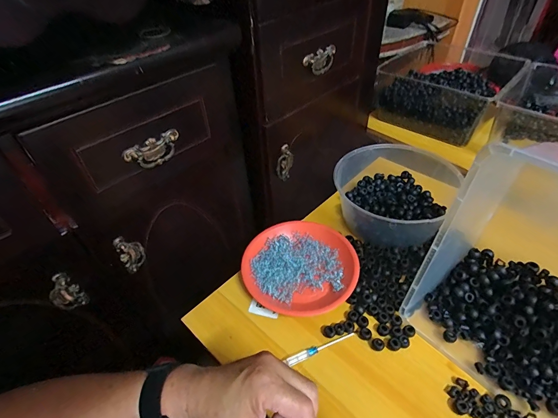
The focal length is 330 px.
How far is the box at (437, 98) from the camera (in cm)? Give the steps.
Edge pixels: (375, 86), (522, 86)
Actual size ≈ 41.6 cm
Size in pixels = 522 - 375 = 147 px
Distance from the camera = focal length × actual size / size in pixels = 330 × 41.6 / 147 = 93.4 cm
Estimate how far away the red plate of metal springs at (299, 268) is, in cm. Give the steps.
Edge pixels: (240, 270), (359, 270)
Actual size ≈ 21.6 cm
Size in pixels = 359 - 240 = 119 px
Distance from the camera = focal length × actual size / size in pixels = 330 × 21.6 / 119 = 59.9 cm
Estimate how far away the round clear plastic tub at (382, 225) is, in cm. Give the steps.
Edge pixels: (333, 179), (463, 179)
Actual size ≈ 25.8 cm
Size in pixels = 463 - 333 = 130 px
Distance from the camera = focal length × actual size / size in pixels = 330 × 25.8 / 130 = 65.5 cm
